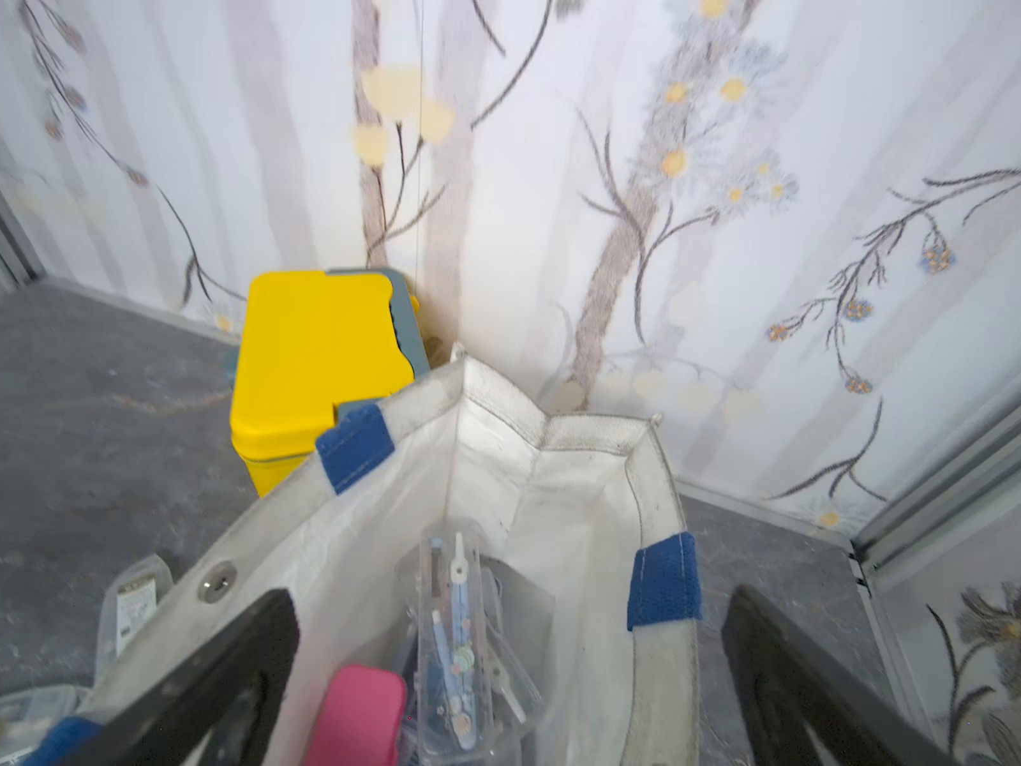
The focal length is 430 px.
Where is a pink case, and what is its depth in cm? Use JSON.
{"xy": [355, 735], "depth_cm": 25.0}
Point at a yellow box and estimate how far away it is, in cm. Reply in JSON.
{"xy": [321, 357], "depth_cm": 40.5}
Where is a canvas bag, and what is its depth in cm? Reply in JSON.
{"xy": [564, 482], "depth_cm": 27.7}
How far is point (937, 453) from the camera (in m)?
0.43
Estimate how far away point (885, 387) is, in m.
0.41
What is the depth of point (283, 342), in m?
0.41
